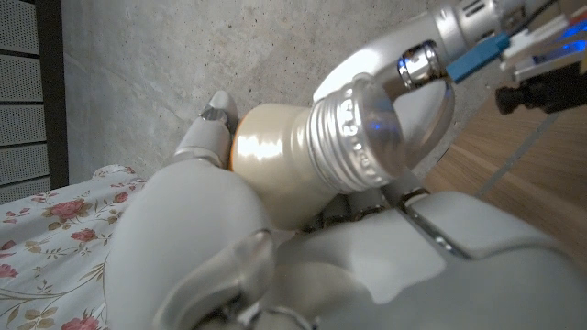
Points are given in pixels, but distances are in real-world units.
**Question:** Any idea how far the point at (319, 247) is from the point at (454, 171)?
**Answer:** 52.6 cm.

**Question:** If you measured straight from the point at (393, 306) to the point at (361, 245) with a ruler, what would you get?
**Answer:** 1.6 cm.

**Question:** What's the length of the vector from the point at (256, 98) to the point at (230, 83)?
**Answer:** 10.8 cm.

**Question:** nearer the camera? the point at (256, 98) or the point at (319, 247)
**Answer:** The point at (319, 247).

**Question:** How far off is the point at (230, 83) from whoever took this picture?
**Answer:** 70.6 cm.

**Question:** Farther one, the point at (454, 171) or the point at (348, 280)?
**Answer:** The point at (454, 171).

